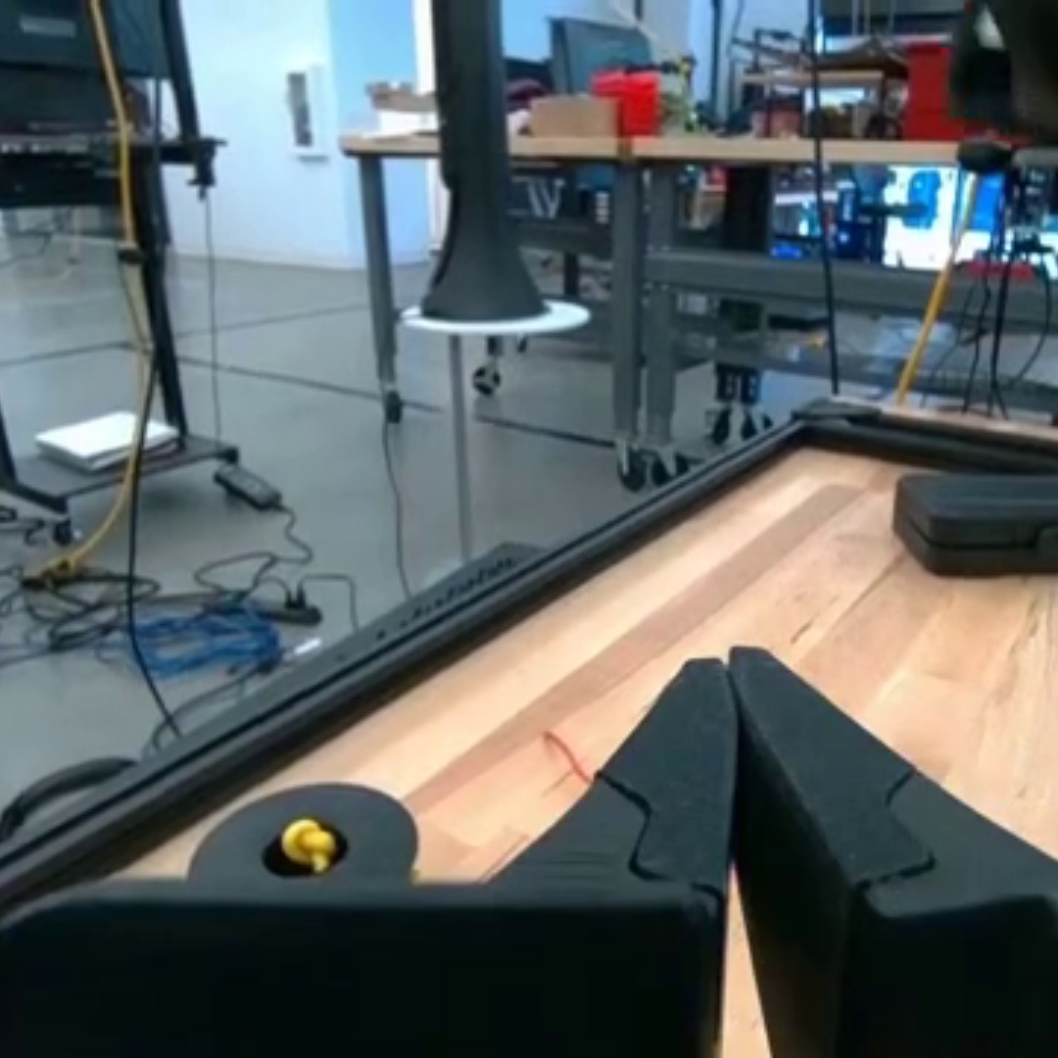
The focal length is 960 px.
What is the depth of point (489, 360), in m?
4.084
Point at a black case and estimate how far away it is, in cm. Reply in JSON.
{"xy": [983, 524], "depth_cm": 55.5}
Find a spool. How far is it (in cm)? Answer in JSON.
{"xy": [239, 856], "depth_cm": 28.5}
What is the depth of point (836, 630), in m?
0.500
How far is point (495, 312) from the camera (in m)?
1.951
